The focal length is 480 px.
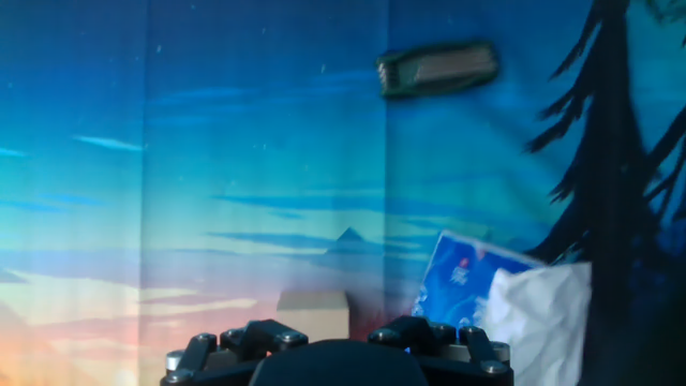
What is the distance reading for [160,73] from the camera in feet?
1.40

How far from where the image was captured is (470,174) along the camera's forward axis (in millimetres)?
450

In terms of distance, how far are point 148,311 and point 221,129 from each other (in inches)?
6.85

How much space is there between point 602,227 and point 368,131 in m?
0.24

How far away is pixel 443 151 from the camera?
0.45m

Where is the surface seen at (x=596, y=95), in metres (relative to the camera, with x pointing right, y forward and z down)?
(0.236, 0.459, -0.087)

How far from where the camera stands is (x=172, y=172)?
430 millimetres

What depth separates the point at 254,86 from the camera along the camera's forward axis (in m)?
0.43

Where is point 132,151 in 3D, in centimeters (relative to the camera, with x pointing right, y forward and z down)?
(-18.8, 42.7, -3.2)

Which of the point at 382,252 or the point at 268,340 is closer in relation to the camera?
the point at 268,340

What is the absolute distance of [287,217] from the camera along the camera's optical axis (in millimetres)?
438

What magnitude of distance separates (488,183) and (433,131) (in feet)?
0.23

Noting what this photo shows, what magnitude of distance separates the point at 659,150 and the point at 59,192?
0.55 m

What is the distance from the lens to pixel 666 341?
46.9cm

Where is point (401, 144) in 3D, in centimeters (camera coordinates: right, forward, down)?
(5.1, 44.5, -4.1)

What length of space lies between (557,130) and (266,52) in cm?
27.9

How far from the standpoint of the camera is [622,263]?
46.3 centimetres

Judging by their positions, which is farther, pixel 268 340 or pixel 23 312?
pixel 23 312

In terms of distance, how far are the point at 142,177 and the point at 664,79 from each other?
1.620 feet

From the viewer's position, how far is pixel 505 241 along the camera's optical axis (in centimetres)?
45.4
